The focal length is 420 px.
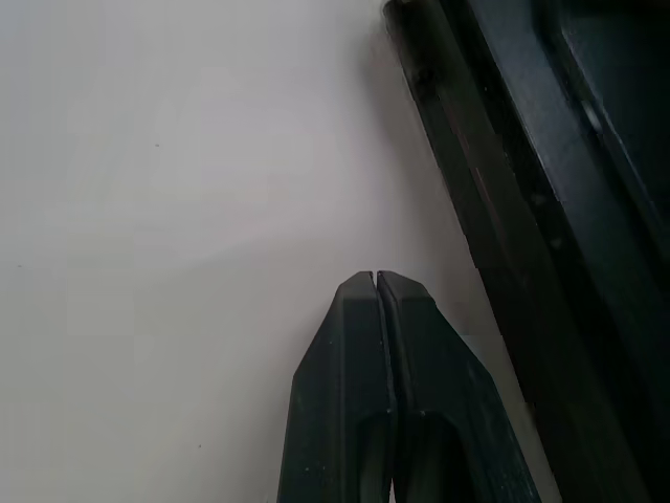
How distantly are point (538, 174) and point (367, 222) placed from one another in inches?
1.66

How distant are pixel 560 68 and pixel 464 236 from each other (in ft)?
0.146

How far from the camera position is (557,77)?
0.299ft

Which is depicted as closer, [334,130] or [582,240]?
[582,240]

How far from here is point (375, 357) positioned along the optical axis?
0.065 m

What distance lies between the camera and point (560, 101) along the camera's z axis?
8.9 centimetres

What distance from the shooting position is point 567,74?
9.2cm

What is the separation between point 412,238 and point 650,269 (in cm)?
5.1

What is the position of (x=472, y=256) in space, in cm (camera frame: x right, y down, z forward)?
(3.6, 0.1, 10.8)

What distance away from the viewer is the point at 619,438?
0.072m

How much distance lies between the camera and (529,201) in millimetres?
83

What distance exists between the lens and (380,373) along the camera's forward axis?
0.063 meters

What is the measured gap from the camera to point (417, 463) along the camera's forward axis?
0.199ft

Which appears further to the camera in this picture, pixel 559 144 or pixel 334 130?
pixel 334 130

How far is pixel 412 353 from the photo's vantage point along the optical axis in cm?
6.5

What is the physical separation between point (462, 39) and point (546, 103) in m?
0.025

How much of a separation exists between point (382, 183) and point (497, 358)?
0.054m

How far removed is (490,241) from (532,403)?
38 mm

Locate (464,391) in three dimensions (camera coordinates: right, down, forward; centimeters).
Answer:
(1.9, 2.1, 6.1)

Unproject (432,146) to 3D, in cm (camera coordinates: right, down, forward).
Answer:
(2.7, -2.9, 11.2)

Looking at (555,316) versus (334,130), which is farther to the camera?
(334,130)

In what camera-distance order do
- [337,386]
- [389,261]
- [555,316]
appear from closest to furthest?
[337,386]
[555,316]
[389,261]

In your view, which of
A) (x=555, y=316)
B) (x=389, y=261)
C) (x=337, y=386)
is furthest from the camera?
(x=389, y=261)
